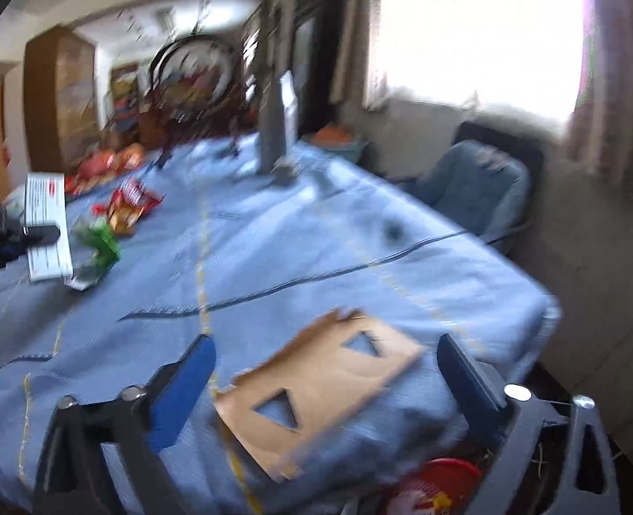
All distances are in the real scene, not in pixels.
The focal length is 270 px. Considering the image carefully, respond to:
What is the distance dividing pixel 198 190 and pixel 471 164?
2.891 ft

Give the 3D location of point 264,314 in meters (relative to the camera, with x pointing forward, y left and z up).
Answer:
(0.195, 0.039, -0.042)

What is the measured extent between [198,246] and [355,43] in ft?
4.64

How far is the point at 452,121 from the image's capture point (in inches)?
37.97

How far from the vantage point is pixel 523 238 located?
79.5 cm

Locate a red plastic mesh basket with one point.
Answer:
(437, 481)

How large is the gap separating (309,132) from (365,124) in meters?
0.41

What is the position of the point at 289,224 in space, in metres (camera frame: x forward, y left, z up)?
(0.314, 0.032, 0.038)

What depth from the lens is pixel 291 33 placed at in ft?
5.54

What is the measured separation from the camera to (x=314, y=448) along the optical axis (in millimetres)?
106

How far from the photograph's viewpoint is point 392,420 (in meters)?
0.12

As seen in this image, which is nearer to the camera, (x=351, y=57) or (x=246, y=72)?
(x=246, y=72)

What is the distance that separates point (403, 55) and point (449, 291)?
1.42m

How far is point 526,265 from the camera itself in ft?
2.62

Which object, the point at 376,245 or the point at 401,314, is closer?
the point at 401,314

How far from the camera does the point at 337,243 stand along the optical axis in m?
0.28

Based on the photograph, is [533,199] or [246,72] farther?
[533,199]

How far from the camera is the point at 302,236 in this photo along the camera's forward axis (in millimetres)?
292
